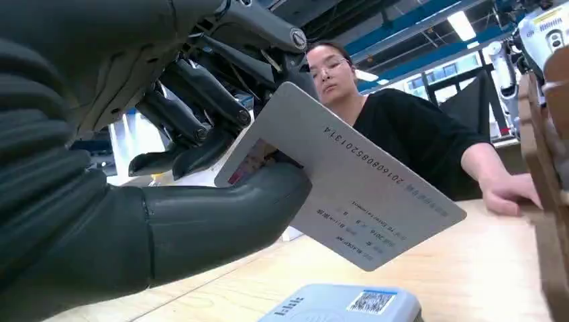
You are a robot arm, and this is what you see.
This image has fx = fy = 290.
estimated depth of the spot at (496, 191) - 41.5 cm.
